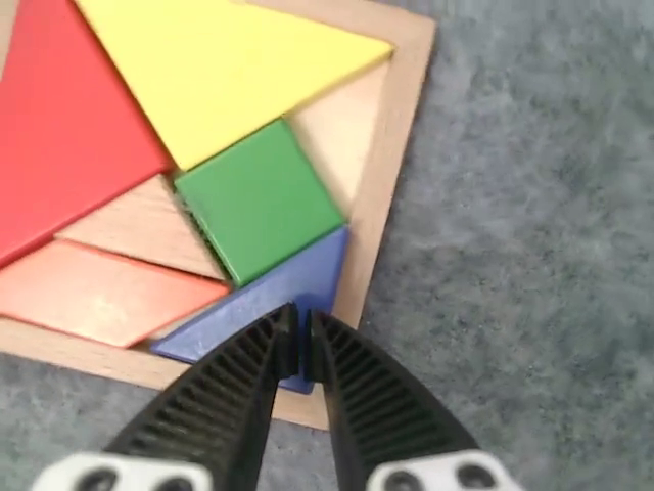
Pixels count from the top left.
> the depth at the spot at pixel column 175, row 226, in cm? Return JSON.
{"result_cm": 12.8}
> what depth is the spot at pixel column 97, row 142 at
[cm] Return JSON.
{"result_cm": 12.6}
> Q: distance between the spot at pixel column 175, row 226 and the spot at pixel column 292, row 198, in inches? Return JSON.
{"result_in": 1.3}
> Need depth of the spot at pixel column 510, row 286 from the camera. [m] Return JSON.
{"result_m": 0.141}
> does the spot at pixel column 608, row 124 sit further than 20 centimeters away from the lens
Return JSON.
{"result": false}
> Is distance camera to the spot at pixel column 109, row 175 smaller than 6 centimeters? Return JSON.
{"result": false}
